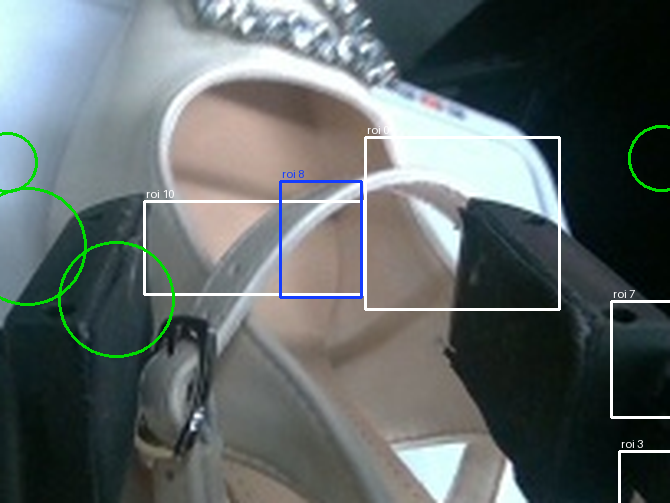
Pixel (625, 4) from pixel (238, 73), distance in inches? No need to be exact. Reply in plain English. As the crow flies, pixel (625, 4) to pixel (238, 73) is 48 inches.
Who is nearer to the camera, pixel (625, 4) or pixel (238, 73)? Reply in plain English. Between pixel (625, 4) and pixel (238, 73), the lens is nearest to pixel (238, 73).
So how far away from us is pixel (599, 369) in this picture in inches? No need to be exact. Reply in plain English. Pixel (599, 369) appears at a camera distance of 3 inches.
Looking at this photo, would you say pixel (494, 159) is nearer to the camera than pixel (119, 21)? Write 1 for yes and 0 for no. 0
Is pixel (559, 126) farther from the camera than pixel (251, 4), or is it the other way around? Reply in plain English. Of pixel (559, 126) and pixel (251, 4), the one sitting further away is pixel (559, 126).
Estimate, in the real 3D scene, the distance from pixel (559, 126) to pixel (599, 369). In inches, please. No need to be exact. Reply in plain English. Straight-line distance, pixel (559, 126) to pixel (599, 369): 50 inches.
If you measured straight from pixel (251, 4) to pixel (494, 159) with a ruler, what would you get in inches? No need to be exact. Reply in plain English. Straight-line distance, pixel (251, 4) to pixel (494, 159): 6 inches.
